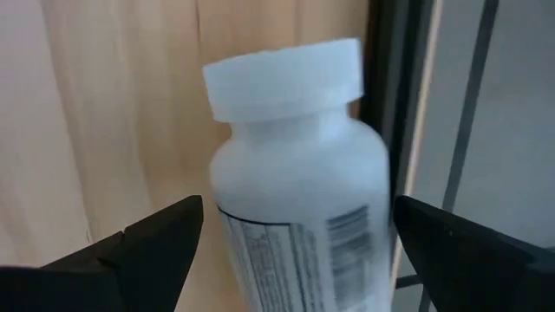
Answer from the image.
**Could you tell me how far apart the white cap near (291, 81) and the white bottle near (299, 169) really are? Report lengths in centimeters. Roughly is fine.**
3

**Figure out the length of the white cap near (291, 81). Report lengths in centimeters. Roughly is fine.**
5

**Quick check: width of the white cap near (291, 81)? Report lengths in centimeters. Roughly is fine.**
2

